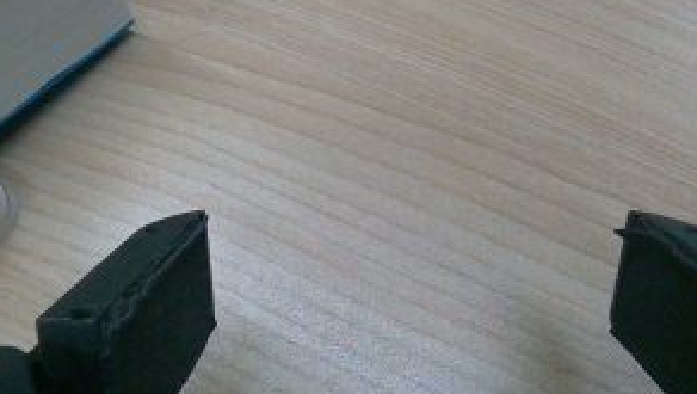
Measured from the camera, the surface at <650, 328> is eighty-one millimetres away.
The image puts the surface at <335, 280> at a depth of one hundred twenty-two millimetres.
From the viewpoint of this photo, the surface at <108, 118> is one hundred forty-five millimetres away.
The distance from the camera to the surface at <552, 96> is one hundred fifty-one millimetres.
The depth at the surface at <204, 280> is eighty-nine millimetres.
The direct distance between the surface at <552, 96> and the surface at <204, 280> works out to one hundred thirteen millimetres.
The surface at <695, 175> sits one hundred thirty-six millimetres from the camera.
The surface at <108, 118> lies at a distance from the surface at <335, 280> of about seventy-nine millimetres.
